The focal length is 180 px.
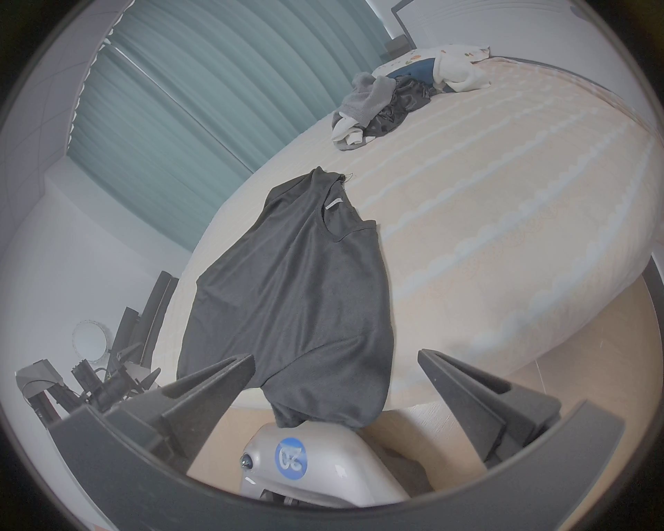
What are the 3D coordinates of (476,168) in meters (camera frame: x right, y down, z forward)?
(0.186, -0.124, 0.173)

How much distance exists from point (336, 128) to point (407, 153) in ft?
0.743

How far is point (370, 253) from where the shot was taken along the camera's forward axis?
195 mm

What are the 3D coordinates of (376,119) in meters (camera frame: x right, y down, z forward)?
(0.102, -0.330, 0.328)

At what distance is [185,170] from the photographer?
4.466 feet

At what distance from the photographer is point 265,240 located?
393mm

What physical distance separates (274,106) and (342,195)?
1.500m

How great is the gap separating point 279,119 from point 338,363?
1729mm

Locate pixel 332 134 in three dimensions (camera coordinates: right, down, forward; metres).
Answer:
(0.004, -0.333, 0.395)

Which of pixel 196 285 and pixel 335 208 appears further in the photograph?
pixel 196 285

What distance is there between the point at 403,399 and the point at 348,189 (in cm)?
31.0

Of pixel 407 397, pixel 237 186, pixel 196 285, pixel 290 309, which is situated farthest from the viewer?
pixel 237 186

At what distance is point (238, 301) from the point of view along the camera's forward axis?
0.322m

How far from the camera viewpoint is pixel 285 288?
25.3 centimetres

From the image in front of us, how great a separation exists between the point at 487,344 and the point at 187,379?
0.181m

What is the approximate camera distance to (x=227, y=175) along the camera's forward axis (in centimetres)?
150.6

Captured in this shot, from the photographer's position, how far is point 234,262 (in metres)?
0.439

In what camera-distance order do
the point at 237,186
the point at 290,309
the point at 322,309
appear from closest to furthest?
1. the point at 322,309
2. the point at 290,309
3. the point at 237,186

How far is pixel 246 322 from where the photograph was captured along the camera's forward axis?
274mm

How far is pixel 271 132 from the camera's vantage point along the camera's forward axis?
127.6 centimetres

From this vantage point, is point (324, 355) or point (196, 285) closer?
point (324, 355)

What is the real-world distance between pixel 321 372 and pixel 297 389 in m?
0.035

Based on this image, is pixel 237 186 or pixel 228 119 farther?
pixel 237 186
